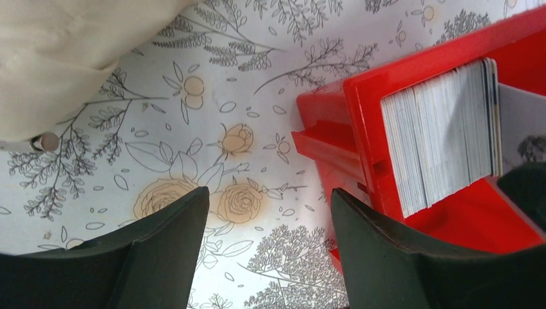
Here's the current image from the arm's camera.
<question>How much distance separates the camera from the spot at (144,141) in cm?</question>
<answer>14.8</answer>
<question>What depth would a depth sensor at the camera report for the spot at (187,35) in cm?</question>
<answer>14.4</answer>
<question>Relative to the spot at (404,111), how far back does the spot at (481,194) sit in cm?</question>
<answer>10.0</answer>
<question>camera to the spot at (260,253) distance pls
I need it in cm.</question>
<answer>18.4</answer>
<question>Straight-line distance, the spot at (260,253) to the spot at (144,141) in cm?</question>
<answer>10.1</answer>
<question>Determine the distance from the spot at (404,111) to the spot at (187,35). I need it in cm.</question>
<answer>11.3</answer>
